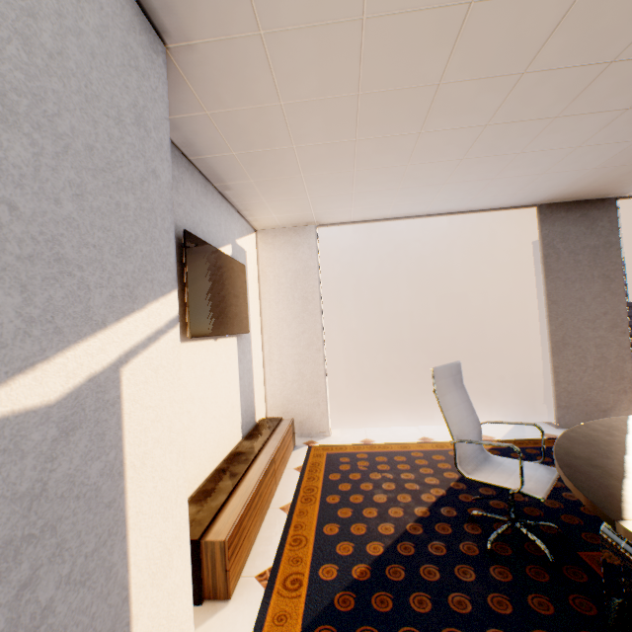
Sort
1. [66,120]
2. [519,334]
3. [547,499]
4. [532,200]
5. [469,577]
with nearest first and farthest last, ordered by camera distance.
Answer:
[66,120] → [469,577] → [547,499] → [532,200] → [519,334]

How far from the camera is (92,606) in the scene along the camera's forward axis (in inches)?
37.4

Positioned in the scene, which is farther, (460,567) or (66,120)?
(460,567)

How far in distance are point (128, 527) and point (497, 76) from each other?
2961mm

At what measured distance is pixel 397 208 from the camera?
411 centimetres

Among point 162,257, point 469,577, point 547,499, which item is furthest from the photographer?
point 547,499

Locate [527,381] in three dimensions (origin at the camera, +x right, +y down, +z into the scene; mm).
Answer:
(3108, 964, 4637)

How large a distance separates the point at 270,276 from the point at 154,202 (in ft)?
10.4

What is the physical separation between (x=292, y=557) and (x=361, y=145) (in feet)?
10.2

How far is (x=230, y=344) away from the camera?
333 cm

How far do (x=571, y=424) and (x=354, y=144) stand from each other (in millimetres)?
4438

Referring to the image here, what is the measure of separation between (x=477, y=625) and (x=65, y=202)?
2522 mm

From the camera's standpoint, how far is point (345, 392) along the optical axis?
60656mm

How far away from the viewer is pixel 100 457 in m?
1.02

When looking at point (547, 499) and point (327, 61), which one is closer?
point (327, 61)

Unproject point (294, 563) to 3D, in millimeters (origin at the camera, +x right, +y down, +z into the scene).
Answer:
(-139, 1619, 2068)

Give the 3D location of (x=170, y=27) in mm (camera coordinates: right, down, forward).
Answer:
(-691, -1370, 1499)

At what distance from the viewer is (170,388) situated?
1.44m

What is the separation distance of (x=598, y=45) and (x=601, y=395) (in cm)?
410

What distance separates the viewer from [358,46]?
167cm

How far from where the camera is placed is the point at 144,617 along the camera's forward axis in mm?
1174

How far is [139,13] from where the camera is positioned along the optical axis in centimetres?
140

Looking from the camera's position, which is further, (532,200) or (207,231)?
(532,200)
